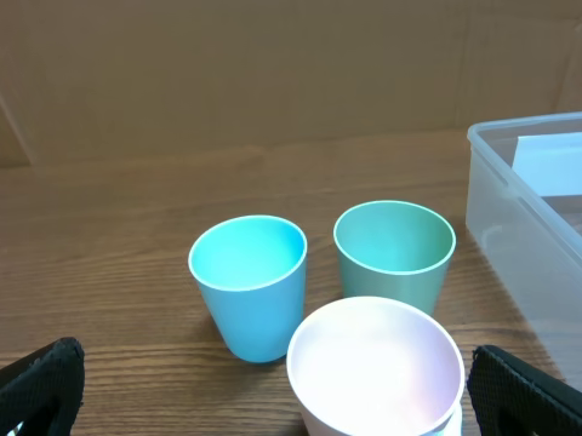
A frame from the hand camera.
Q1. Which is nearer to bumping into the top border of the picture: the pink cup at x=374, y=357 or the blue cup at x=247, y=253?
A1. the blue cup

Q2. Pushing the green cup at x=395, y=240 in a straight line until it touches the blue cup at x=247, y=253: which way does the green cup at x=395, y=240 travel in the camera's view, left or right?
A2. left

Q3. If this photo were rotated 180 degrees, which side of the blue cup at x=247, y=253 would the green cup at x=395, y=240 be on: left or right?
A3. left

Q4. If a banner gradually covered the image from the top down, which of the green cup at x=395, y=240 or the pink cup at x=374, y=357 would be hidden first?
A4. the green cup

